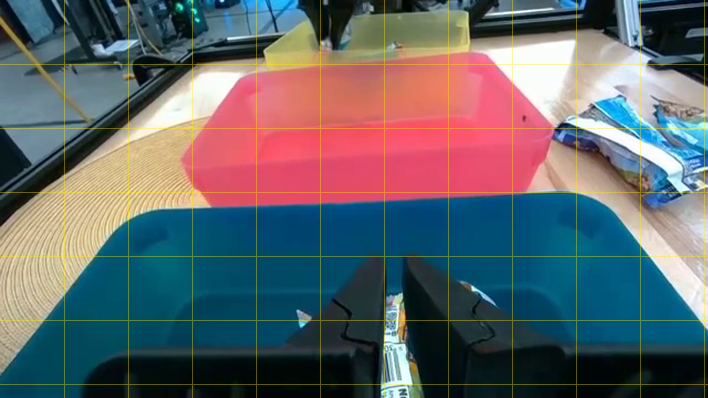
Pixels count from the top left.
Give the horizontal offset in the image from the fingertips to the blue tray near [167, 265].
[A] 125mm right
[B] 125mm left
B

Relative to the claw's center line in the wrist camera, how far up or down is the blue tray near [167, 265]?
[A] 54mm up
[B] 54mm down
B

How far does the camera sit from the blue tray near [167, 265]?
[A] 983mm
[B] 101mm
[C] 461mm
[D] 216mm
D

